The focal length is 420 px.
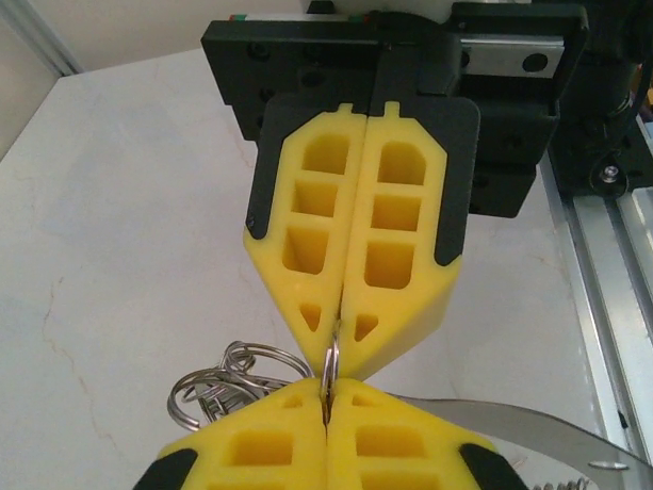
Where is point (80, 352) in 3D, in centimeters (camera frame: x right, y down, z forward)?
(-22.5, 9.8, 37.8)

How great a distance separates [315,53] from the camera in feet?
0.37

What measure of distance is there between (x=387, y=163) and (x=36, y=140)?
0.69m

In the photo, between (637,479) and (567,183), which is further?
(567,183)

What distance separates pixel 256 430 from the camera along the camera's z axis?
0.233ft

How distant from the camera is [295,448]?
0.214ft

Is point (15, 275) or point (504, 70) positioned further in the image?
point (15, 275)

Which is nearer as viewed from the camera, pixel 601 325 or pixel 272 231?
pixel 272 231

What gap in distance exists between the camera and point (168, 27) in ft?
2.24

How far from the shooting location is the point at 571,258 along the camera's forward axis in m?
0.31

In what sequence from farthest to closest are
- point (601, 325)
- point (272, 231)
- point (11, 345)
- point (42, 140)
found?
point (42, 140)
point (11, 345)
point (601, 325)
point (272, 231)

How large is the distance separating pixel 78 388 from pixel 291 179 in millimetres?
357

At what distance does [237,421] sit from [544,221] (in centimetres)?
32.6

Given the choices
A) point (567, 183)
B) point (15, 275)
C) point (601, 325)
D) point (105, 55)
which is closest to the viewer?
point (601, 325)

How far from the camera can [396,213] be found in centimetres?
9.9

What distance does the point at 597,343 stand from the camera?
0.28 m

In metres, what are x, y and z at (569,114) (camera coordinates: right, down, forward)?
(0.204, -0.110, 0.351)

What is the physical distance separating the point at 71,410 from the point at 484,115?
387mm

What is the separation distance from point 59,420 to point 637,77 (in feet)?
1.79

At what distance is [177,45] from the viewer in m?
0.70

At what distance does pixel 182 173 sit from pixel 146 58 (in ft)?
1.25

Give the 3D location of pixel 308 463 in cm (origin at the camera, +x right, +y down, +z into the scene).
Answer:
(-0.3, 3.2, 6.0)

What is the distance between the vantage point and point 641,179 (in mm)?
325
